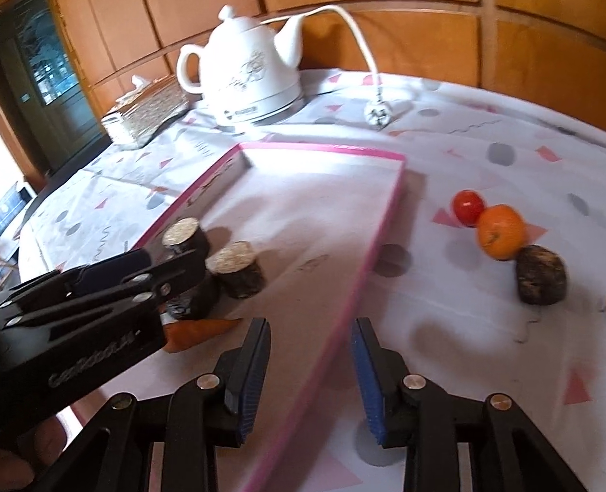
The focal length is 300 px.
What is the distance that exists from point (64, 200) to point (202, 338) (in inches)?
21.72

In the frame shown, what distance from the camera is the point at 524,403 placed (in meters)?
0.118

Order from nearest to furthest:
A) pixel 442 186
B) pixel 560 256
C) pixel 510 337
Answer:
1. pixel 510 337
2. pixel 560 256
3. pixel 442 186

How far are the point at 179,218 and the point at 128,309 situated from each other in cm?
20.5

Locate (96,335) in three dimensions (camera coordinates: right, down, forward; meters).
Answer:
(-0.062, 0.027, 0.071)

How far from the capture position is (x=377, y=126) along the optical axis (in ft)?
1.146

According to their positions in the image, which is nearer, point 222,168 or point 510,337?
point 510,337

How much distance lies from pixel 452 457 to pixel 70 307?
0.423ft

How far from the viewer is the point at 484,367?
5.54 inches

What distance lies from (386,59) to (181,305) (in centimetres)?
45.4

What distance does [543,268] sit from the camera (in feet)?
0.491

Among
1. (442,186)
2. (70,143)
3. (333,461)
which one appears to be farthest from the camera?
(70,143)

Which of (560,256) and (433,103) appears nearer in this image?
(560,256)

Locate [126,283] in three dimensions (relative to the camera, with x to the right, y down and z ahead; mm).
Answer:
(-74, 16, 108)

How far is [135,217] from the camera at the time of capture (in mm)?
332

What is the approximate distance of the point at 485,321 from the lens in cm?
16.0

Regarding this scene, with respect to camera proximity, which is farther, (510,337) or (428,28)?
(428,28)

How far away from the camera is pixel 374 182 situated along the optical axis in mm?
264

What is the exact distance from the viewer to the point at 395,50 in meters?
0.375

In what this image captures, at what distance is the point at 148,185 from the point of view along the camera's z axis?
1.248ft

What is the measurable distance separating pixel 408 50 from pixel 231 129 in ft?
1.006

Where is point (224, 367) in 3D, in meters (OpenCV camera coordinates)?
(-0.025, 0.038, 0.085)

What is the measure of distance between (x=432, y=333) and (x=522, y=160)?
0.710 feet
